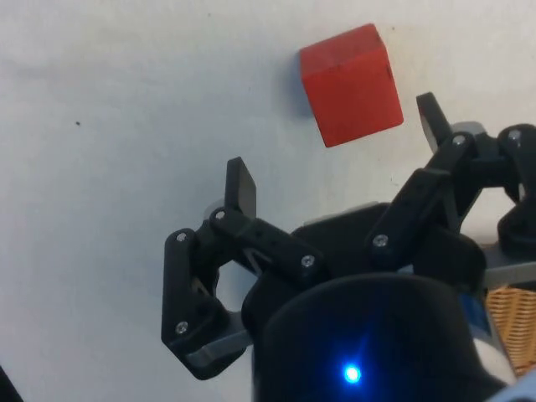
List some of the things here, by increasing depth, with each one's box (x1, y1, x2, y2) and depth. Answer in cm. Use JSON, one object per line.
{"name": "red cube", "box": [300, 24, 404, 147], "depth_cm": 28.5}
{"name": "wicker basket", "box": [487, 287, 536, 376], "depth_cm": 44.1}

